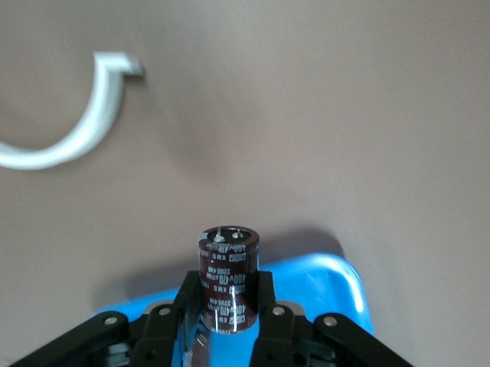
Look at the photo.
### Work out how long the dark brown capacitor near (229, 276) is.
Best guess, 2.0 inches.

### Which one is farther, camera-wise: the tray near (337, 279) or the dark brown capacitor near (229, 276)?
That's the tray.

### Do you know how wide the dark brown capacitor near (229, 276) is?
It's about 1.1 inches across.

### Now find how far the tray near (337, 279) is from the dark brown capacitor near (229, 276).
Best guess: 6.7 inches.

